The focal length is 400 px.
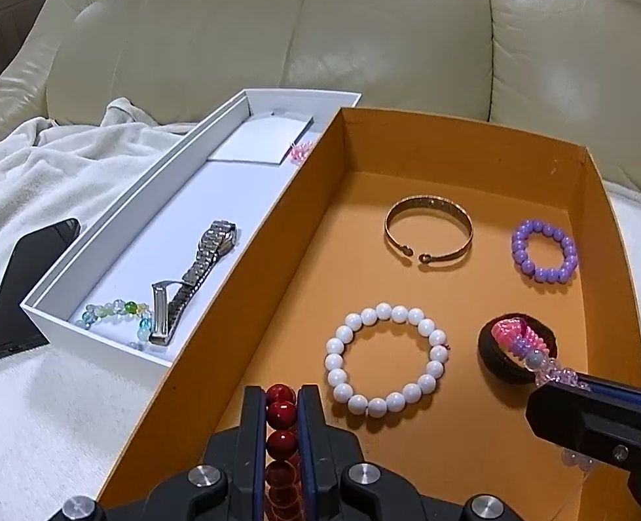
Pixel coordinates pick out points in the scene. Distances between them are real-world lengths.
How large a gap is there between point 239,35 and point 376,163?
0.28 meters

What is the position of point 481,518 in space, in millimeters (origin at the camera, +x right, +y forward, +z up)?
(33, 62, -48)

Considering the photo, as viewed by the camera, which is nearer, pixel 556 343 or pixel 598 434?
pixel 598 434

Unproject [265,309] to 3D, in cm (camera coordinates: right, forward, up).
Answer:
(-3.1, 22.3, -2.7)

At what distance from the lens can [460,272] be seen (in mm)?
246

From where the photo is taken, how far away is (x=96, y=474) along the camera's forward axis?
0.17 meters

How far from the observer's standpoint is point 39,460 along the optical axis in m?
0.17

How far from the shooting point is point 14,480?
165mm

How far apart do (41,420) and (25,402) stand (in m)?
0.02

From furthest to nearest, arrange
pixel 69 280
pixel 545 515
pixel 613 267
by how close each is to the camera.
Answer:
pixel 69 280, pixel 613 267, pixel 545 515

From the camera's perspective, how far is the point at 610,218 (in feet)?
0.65

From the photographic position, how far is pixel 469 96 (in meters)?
0.42

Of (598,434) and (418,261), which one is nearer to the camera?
(598,434)

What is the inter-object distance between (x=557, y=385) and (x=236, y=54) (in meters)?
0.49

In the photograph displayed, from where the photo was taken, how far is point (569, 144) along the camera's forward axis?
9.87 inches

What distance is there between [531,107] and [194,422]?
446 mm

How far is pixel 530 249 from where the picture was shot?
257 mm

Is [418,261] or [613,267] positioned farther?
[418,261]

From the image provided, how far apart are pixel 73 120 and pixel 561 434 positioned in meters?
0.71

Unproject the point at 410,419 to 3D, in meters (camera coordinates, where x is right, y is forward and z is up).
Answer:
(0.045, 0.181, -0.075)

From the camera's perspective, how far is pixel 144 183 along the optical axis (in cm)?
29.8

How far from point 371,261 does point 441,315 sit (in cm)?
6.0

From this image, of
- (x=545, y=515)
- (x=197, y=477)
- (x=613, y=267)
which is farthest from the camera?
(x=613, y=267)
